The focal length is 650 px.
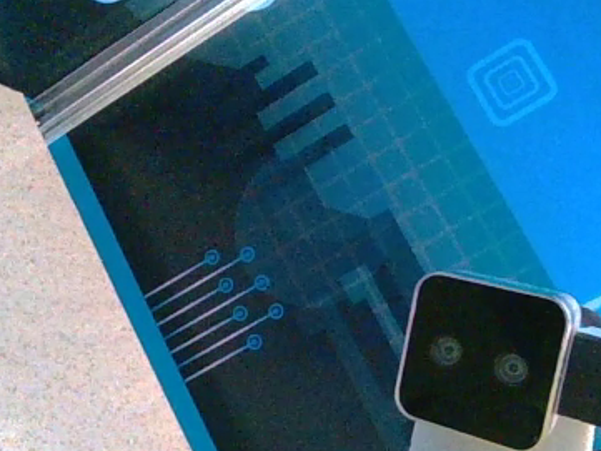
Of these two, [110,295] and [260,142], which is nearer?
[110,295]

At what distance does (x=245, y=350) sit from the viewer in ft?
2.435

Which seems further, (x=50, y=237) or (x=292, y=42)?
(x=292, y=42)

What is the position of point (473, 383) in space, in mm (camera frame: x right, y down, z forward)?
(44, 40, 159)

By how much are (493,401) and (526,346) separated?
0.016 meters

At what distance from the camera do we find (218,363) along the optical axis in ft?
2.459

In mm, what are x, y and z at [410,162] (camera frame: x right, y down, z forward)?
(121, -69, 713)

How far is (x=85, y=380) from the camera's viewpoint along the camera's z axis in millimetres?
585

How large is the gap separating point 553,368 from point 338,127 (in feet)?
2.003

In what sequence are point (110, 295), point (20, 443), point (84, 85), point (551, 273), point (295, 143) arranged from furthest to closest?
1. point (84, 85)
2. point (295, 143)
3. point (110, 295)
4. point (551, 273)
5. point (20, 443)

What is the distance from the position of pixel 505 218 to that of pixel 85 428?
0.452 metres

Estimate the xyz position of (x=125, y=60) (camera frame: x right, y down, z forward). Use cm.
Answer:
(-20.3, -19.1, 79.8)

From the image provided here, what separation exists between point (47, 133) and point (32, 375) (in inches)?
14.96

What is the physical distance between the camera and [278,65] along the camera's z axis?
2.541 ft

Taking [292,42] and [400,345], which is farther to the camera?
[292,42]

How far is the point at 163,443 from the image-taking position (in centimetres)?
63.4

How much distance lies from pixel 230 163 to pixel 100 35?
0.203 meters

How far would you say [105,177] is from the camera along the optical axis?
2.713 ft

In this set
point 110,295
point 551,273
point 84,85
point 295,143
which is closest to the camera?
point 551,273

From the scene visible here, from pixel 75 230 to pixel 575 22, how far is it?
574 mm

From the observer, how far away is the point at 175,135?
80.5 centimetres

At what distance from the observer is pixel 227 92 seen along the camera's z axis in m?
0.791

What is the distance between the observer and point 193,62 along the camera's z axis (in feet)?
2.653
